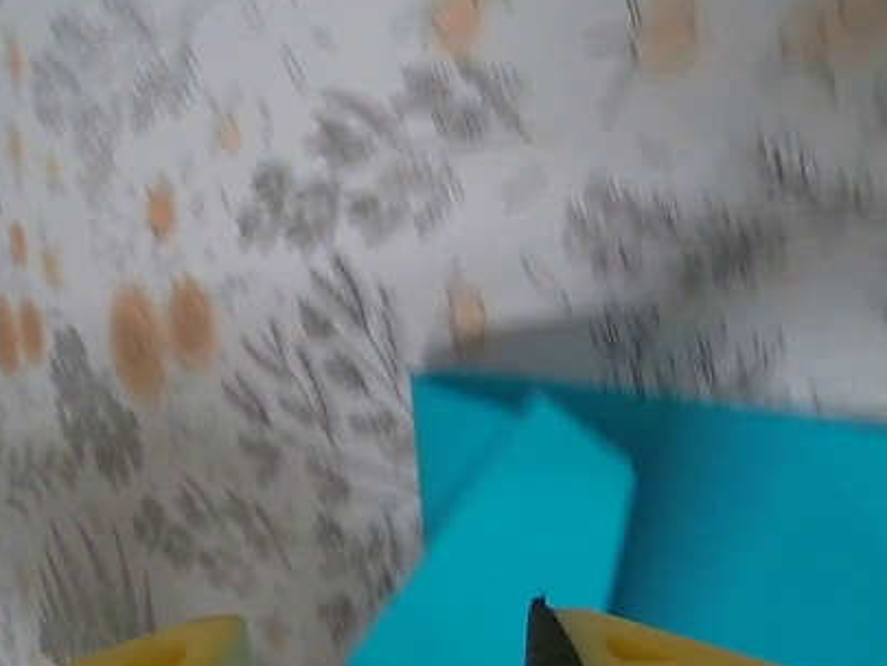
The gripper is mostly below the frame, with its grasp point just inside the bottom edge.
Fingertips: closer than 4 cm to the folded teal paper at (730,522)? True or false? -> false
